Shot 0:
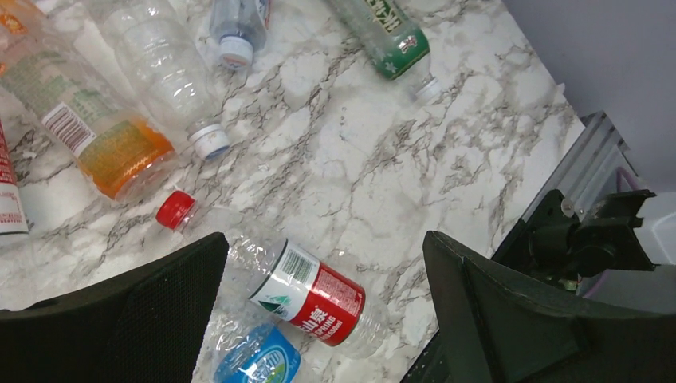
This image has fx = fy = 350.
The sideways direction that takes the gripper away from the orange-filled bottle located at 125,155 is right.
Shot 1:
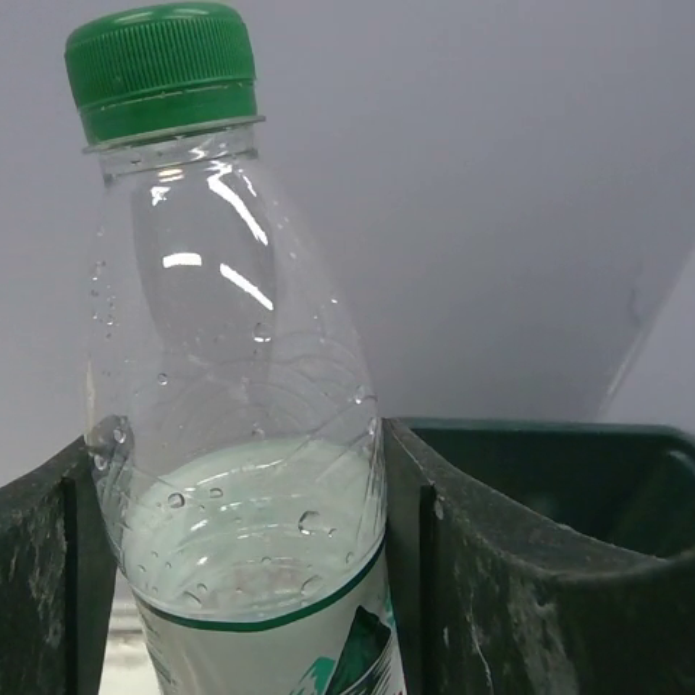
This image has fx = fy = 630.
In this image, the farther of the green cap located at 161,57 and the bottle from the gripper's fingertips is the green cap.
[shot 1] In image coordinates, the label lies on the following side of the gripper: right.
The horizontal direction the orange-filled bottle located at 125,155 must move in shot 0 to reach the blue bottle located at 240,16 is right.
